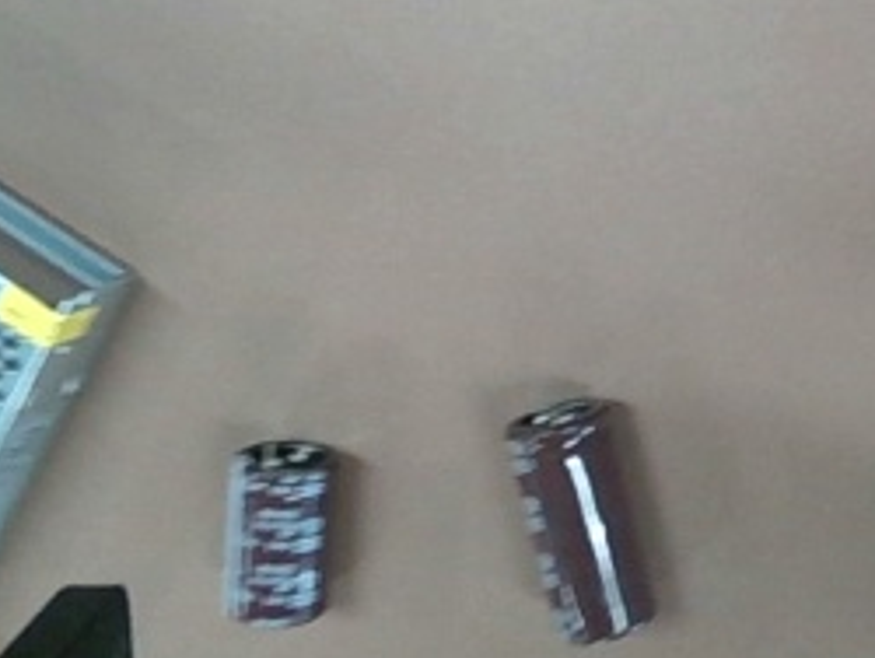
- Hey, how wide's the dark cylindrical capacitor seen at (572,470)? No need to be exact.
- Best guess: 28 mm.
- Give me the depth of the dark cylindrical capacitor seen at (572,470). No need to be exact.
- 375 mm or so.
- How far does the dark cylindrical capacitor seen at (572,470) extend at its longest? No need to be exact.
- Approximately 65 mm.
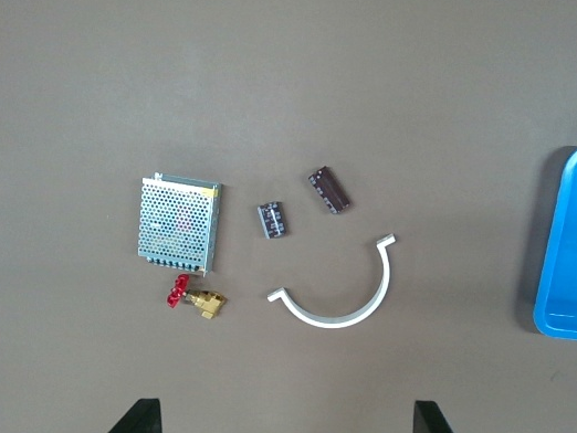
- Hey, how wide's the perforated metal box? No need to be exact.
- Best guess: 104 mm.
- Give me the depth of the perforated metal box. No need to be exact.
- 581 mm or so.
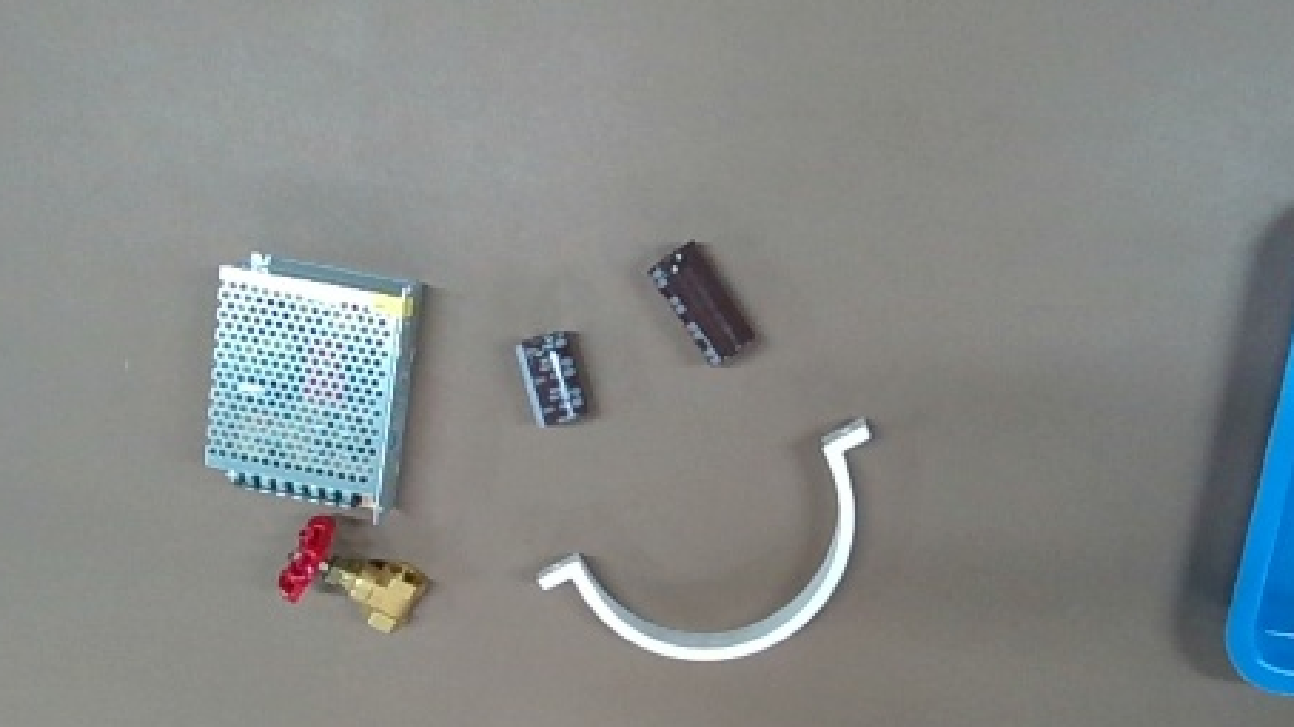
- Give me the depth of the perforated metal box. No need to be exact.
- 581 mm or so.
